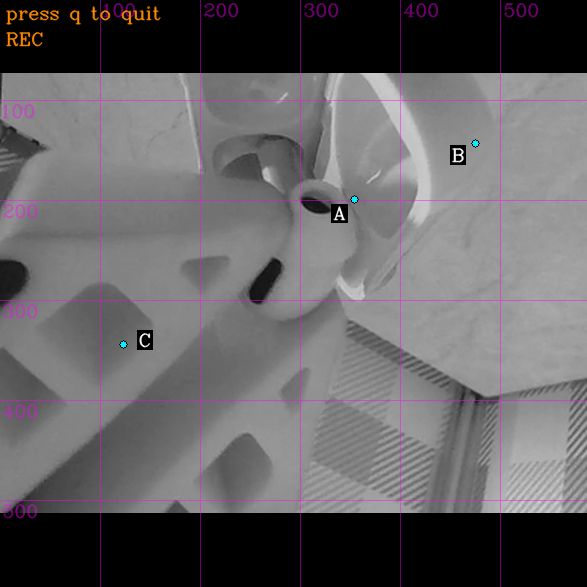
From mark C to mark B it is 4.8 centimetres.
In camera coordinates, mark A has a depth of 8.6 centimetres.
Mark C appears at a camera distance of 7.4 centimetres.
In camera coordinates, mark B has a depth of 6.2 centimetres.
